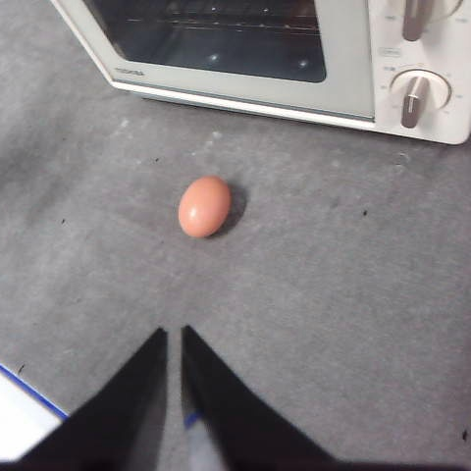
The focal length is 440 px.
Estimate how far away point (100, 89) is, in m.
0.573
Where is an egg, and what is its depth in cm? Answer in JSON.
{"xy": [205, 201], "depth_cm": 37.8}
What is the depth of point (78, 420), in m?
0.076
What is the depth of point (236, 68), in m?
0.384
